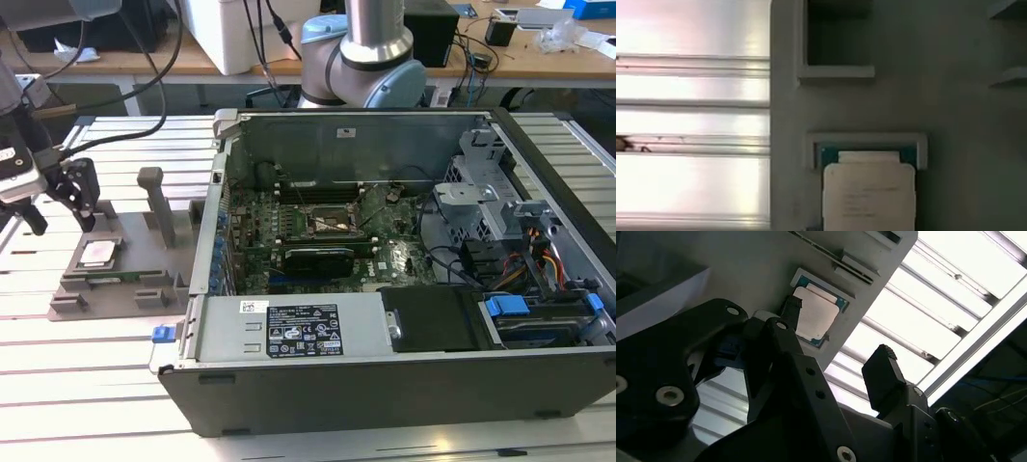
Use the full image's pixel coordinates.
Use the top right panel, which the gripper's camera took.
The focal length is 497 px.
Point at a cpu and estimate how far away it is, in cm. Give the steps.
Pixel: (868, 203)
Endpoints: (822, 203), (916, 203)
Size in pixels = 916 − 822 = 94 px
True size ≈ 4.4 cm
Distance from the camera = focal length × true size / size in pixels = 497 × 4.4 / 94 = 23.3 cm
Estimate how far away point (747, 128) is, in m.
0.25
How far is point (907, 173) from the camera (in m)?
0.23
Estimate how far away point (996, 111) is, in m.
0.25
